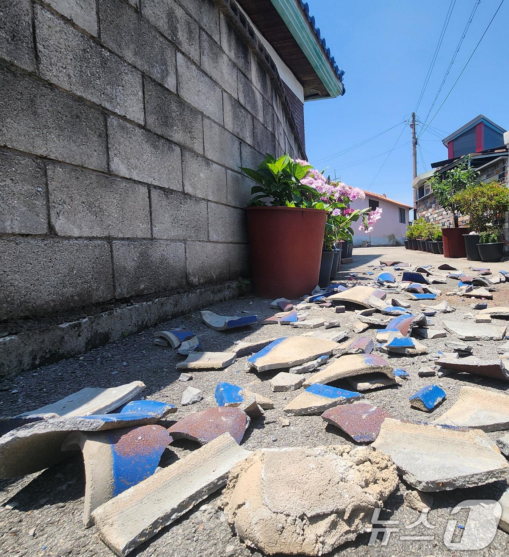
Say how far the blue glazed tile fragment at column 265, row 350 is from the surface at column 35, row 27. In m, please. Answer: 1.03 m
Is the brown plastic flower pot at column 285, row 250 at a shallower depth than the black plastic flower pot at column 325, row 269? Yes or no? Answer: yes
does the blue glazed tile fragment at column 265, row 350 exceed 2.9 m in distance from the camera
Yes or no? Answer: no
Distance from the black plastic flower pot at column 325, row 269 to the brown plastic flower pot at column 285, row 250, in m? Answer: 0.64 m
